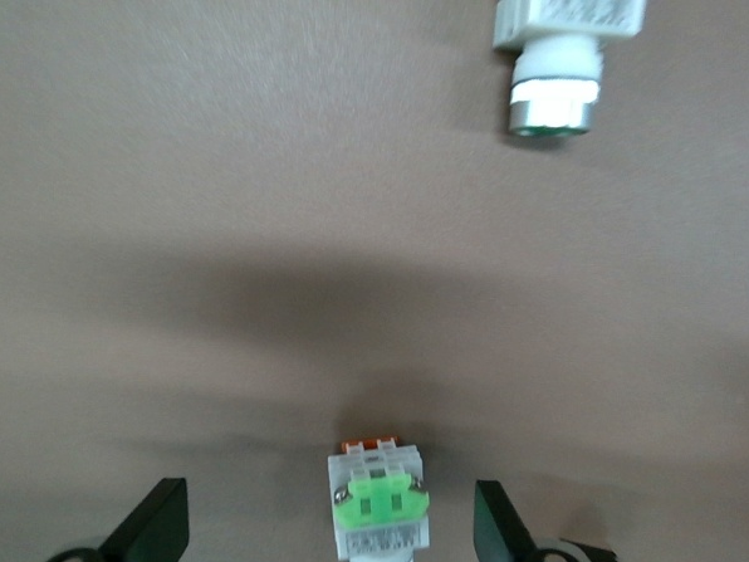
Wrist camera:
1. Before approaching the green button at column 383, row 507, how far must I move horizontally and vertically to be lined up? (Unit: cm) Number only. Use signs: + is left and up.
[-1.8, -1.6]
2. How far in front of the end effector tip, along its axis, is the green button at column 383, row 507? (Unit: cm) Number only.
2.0
